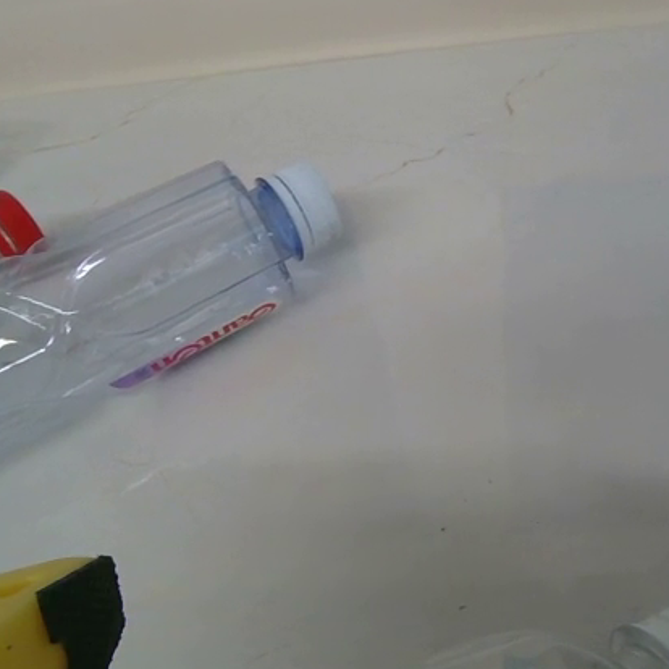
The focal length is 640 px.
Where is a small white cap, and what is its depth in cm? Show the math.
Pixel: (304, 193)
Opposite edges: (289, 167), (327, 241)
Size in pixels = sqrt((327 - 289)^2 + (241 - 167)^2) = 83 px
Real size ≈ 2.9 cm
Distance = focal length * real size / size in pixels = 640 * 2.9 / 83 = 22.4 cm
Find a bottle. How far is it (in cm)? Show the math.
Pixel: (172, 270)
Opposite edges: (60, 242), (136, 384)
Size in pixels = sqrt((136 - 60)^2 + (384 - 242)^2) = 161 px
Real size ≈ 5.3 cm
Distance = focal length * real size / size in pixels = 640 * 5.3 / 161 = 21.1 cm
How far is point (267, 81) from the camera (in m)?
0.372
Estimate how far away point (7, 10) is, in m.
0.389
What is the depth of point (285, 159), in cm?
31.3
